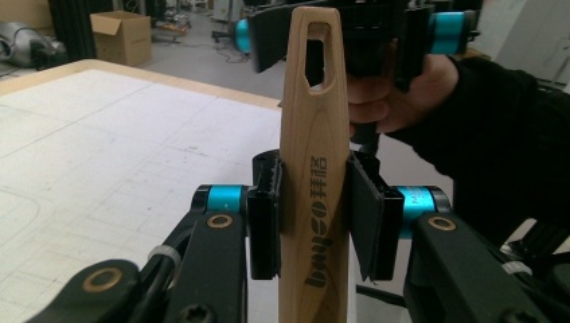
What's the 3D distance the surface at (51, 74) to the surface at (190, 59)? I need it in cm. It's about 251.4 centimeters.
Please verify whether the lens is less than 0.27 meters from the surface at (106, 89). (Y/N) N.
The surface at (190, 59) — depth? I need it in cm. Its depth is about 281.7 centimeters.
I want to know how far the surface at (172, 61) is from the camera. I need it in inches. 106.3 inches.
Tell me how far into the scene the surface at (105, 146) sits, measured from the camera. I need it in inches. About 13.9 inches from the camera.
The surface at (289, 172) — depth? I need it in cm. Looks like 8.4 centimeters.
